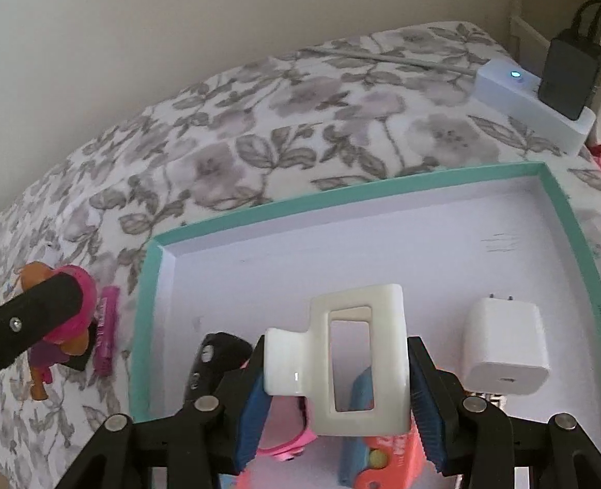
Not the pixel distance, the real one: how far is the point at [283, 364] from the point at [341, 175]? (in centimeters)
17.5 cm

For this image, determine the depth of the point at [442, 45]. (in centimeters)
Close to 30.2 cm.

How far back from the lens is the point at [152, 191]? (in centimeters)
I'd estimate 30.7 cm.

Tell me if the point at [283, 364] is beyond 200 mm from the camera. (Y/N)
N.

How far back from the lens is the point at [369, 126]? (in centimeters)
Approximately 25.6 cm.

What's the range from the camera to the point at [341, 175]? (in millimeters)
The point at [341, 175] sits about 244 mm away.

